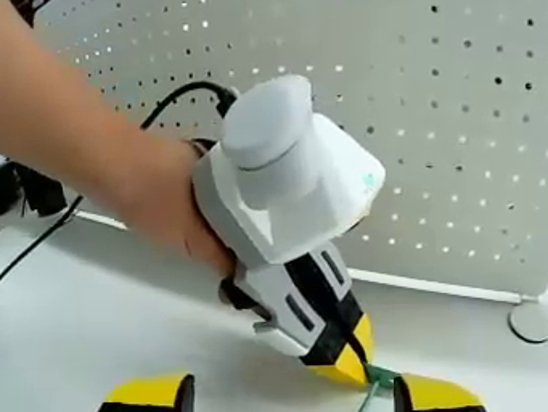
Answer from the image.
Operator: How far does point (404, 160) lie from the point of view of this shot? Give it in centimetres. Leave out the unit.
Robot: 26.9
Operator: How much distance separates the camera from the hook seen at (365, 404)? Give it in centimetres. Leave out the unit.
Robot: 19.6
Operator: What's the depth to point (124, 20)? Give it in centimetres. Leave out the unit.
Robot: 32.9
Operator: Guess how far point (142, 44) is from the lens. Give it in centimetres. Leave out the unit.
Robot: 33.2
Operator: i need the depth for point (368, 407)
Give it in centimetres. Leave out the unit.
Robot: 20.1
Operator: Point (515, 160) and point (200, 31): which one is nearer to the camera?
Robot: point (515, 160)
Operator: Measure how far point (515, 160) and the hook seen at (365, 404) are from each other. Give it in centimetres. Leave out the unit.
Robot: 22.1
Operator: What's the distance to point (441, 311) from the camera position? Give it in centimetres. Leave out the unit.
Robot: 27.9
